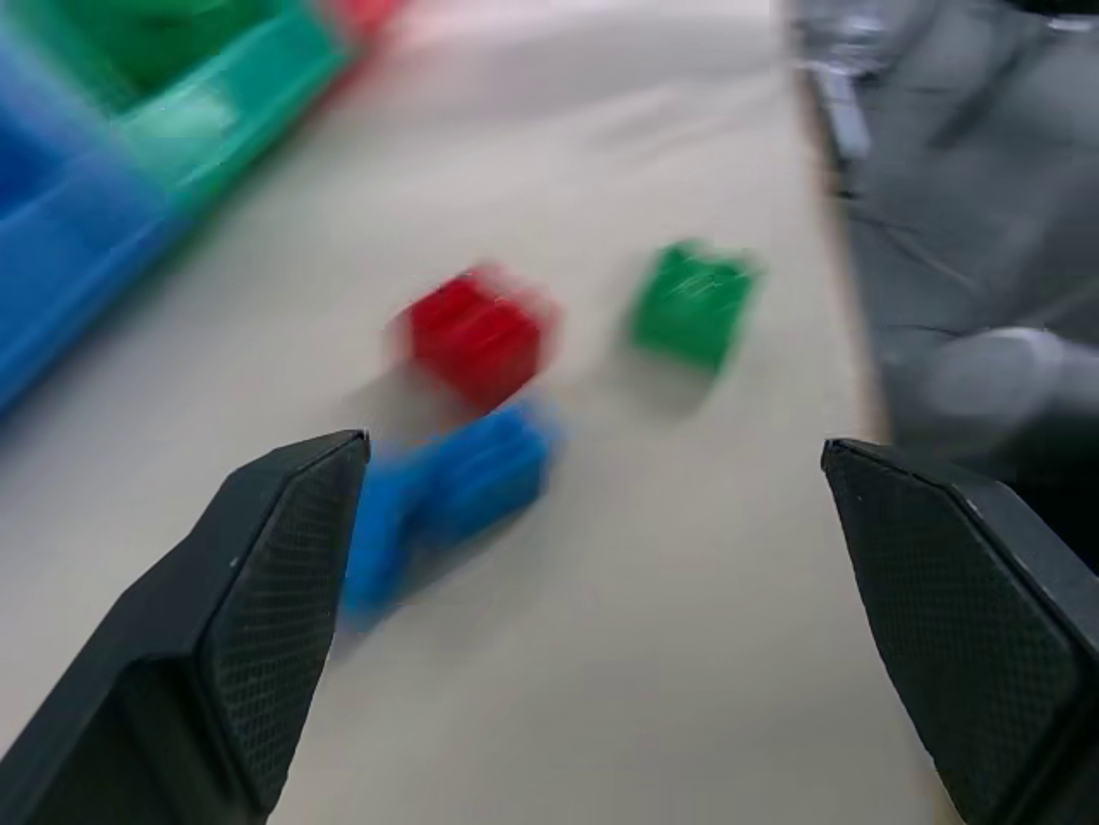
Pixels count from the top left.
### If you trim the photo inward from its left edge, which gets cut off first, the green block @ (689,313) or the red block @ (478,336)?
the red block

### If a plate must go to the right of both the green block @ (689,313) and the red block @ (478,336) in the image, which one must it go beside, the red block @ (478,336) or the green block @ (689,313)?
the green block

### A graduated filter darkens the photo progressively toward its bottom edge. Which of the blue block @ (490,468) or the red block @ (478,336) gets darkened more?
the blue block

